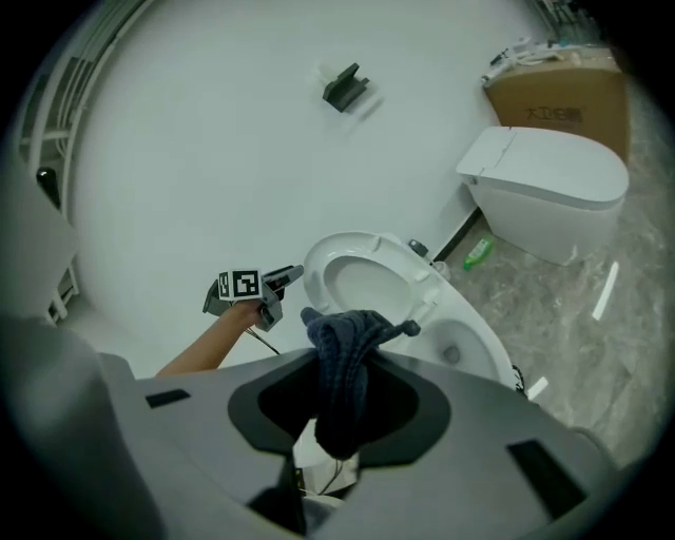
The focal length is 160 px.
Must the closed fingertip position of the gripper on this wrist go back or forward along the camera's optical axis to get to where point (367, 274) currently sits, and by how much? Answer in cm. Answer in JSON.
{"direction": "forward", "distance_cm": 39.1}

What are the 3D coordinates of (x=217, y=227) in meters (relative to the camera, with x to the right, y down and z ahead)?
(-0.558, -0.200, 0.604)

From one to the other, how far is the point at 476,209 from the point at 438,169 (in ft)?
1.44

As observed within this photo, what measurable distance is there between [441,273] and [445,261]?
164mm

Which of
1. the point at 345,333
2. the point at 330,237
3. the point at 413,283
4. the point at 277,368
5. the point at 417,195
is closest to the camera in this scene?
the point at 277,368

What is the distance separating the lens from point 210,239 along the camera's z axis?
62.1cm

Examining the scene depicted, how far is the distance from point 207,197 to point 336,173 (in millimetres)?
572

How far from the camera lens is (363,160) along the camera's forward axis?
598 mm

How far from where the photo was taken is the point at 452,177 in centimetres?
69.4

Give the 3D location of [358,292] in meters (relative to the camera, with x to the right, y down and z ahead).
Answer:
(0.057, 0.071, 0.521)

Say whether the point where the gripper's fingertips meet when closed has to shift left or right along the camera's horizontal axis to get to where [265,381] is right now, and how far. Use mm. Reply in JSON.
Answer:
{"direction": "left", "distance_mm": 27}

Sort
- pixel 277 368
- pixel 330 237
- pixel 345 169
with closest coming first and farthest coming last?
pixel 277 368 < pixel 330 237 < pixel 345 169

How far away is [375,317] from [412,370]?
46mm

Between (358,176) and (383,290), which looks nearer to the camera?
(383,290)

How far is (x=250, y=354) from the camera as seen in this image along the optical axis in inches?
40.62

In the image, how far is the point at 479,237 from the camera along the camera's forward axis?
0.81 metres

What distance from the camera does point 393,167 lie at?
2.065 feet

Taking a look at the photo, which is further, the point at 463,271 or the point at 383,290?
the point at 463,271

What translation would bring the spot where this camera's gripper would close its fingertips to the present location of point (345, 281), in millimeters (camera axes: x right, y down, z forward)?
(22, -22, 396)

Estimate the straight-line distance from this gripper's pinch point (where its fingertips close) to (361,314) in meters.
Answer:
0.03

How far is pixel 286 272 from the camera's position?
38.4 cm

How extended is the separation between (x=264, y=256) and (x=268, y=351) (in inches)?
29.82

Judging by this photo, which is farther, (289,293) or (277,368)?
(289,293)

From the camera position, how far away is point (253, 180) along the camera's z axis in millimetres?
553

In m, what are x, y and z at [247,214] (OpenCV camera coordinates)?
(-0.407, -0.247, 0.614)

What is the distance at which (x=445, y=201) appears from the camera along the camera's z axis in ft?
2.50

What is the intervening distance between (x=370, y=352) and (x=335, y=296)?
0.41m
